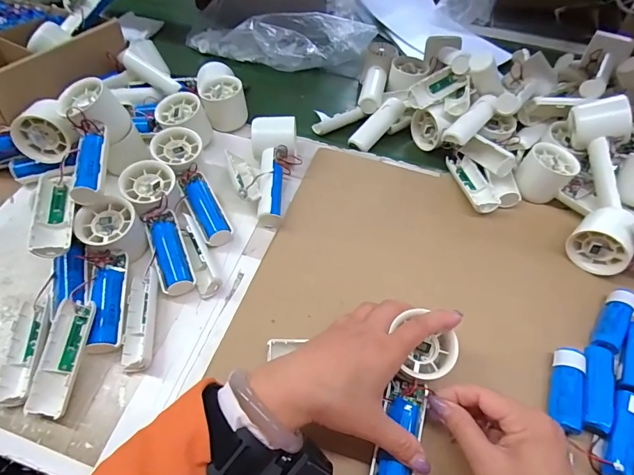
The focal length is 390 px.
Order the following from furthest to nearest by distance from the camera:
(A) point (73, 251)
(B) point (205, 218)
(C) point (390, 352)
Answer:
(B) point (205, 218), (A) point (73, 251), (C) point (390, 352)

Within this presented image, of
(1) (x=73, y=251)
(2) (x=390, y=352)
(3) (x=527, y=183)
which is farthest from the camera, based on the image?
(3) (x=527, y=183)

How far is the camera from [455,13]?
0.740m

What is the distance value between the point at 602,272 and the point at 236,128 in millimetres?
479

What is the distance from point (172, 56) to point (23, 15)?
0.805 ft

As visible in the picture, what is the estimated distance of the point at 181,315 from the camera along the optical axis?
39.1cm

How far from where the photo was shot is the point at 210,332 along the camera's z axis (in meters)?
0.383

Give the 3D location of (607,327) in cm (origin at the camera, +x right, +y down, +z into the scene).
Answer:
(28.0, 8.7, 37.9)

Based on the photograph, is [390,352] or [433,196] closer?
[390,352]

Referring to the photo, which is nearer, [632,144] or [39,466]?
[39,466]

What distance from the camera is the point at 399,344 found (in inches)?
11.82

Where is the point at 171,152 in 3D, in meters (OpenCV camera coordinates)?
(-0.172, -0.100, 0.465)

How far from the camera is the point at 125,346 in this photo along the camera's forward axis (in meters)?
0.366

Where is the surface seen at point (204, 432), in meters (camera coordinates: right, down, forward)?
(-0.071, 0.124, 0.250)

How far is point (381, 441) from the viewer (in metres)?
0.282

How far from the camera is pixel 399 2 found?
29.88 inches

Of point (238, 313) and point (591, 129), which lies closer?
point (238, 313)

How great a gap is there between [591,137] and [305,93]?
0.398 m

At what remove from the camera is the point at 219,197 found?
49.4 centimetres

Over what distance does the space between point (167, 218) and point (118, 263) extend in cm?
6.8

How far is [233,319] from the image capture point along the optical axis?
1.291 ft

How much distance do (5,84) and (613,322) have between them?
69.7cm

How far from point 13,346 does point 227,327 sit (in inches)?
7.47
